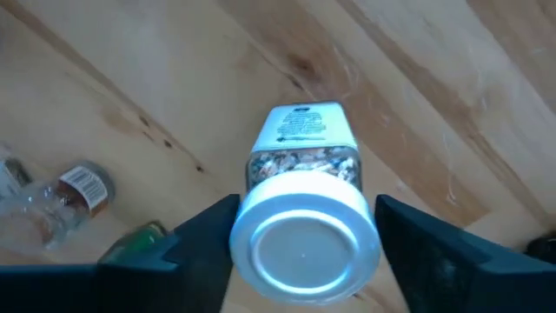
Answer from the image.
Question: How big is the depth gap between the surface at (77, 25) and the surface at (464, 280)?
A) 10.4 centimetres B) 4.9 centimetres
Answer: A

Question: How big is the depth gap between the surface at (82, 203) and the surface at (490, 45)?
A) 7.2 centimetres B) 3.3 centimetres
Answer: B

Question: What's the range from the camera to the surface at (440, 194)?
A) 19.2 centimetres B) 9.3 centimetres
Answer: A

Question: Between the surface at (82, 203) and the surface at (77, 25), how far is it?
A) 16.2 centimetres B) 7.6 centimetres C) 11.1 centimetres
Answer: C

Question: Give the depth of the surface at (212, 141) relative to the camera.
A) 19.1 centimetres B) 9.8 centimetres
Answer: A

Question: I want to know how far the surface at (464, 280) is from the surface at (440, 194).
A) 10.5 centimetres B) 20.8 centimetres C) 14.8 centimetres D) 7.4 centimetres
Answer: C

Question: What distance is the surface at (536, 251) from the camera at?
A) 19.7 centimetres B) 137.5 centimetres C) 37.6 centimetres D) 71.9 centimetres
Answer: A

